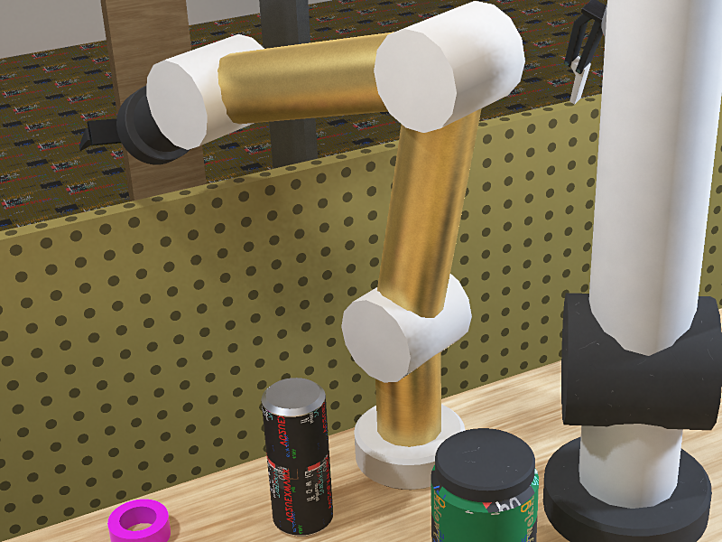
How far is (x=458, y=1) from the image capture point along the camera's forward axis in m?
5.56

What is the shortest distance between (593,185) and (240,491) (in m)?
0.65

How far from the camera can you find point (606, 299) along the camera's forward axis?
91.0cm

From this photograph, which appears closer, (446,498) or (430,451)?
(446,498)

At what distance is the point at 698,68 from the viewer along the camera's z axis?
2.632ft

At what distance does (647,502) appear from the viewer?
3.237 feet

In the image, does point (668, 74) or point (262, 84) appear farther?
point (262, 84)

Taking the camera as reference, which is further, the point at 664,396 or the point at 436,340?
the point at 436,340

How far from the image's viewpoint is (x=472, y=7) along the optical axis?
0.90m

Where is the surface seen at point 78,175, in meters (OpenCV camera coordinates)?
(-0.938, -0.317, 3.957)

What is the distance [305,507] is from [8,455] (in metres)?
0.43

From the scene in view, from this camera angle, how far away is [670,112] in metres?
0.81

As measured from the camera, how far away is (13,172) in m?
4.00

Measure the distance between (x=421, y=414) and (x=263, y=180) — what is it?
0.35 m

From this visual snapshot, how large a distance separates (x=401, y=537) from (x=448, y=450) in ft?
0.45

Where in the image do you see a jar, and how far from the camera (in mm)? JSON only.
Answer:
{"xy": [484, 489], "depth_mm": 881}

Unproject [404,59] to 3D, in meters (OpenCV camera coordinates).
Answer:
(0.032, -0.155, 0.869)

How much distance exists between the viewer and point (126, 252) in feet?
4.08
